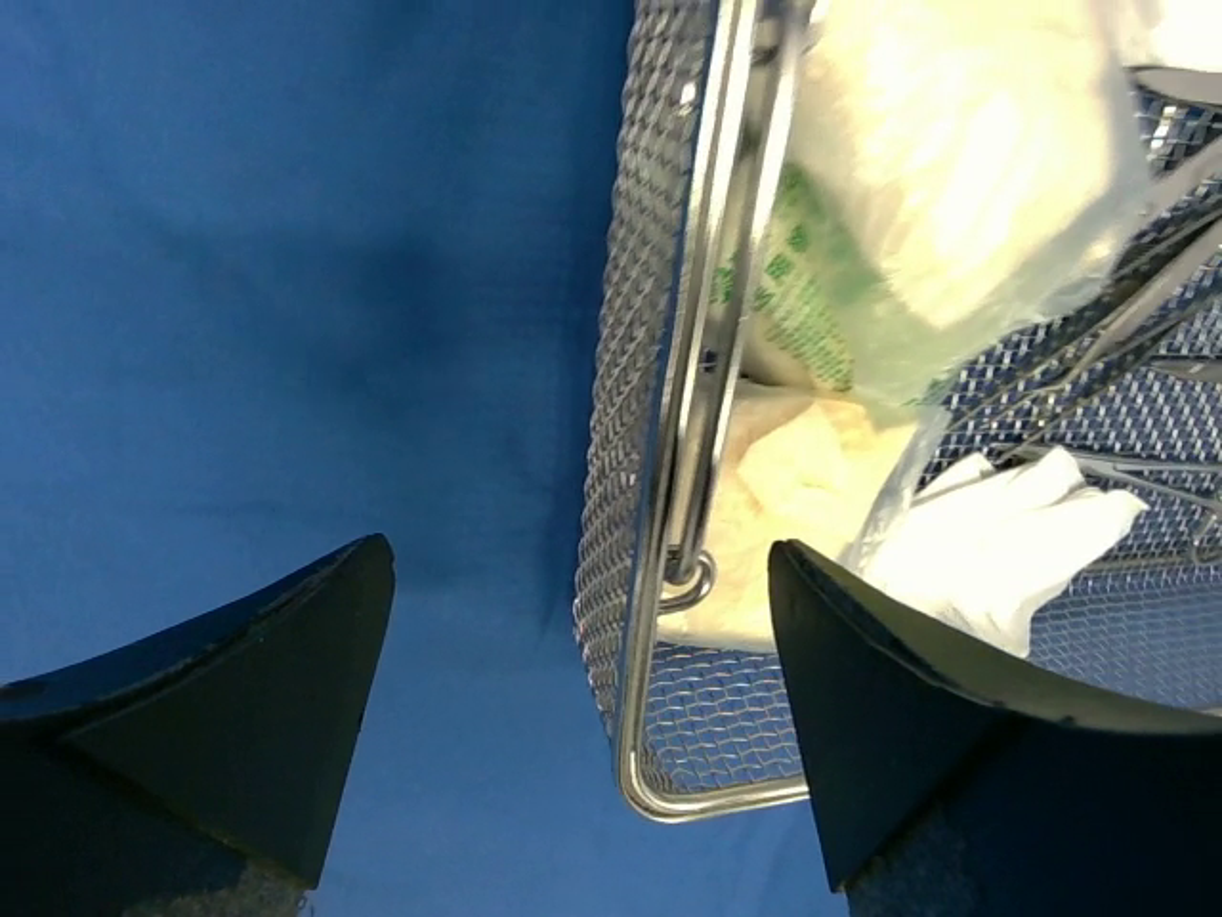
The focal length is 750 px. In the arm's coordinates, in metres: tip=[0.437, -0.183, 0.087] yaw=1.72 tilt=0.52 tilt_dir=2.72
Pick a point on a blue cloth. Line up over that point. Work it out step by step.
Blue cloth: pixel (302, 228)
Going straight down, the gripper lands at: (522, 430)
Offset right in the picture ≈ -0.048 m
Offset up in the picture ≈ 0.055 m
Picture right, in the arm's axes = (cos(yaw), sin(yaw)) = (cos(1.72), sin(1.72)) = (-0.149, 0.989)
Picture up, in the arm's axes = (-sin(yaw), cos(yaw)) = (-0.989, -0.149)
Move = offset right * picture right + offset up * picture up = -0.048 * (-0.149, 0.989) + 0.055 * (-0.989, -0.149) = (-0.047, -0.056) m
New position = tip + move = (0.437, -0.183) + (-0.047, -0.056) = (0.390, -0.239) m
Length of the move = sqrt((-0.047)^2 + (-0.056)^2) = 0.073 m
Lined up before moving (within 0.02 m)? 0.073 >= 0.02, so no
